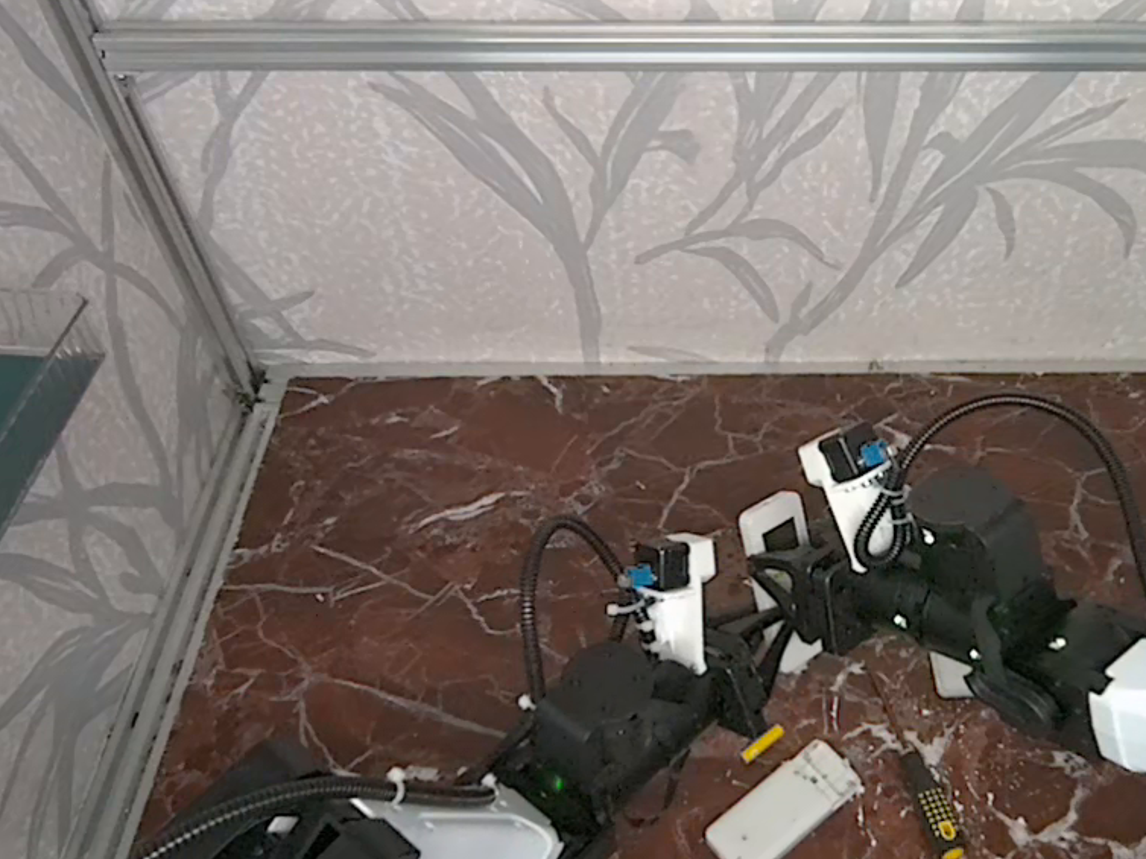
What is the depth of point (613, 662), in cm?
69.2
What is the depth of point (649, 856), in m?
0.901
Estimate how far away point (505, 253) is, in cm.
117.1
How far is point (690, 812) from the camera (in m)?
0.927
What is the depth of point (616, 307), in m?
1.232
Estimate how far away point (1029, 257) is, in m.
1.186
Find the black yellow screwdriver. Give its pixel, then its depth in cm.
(941, 817), 89.7 cm
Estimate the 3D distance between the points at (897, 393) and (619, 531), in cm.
35.3
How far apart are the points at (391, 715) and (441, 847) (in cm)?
46.2
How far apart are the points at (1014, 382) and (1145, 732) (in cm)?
71.3
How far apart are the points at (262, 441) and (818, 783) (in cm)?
70.9
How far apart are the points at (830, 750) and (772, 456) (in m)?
0.350
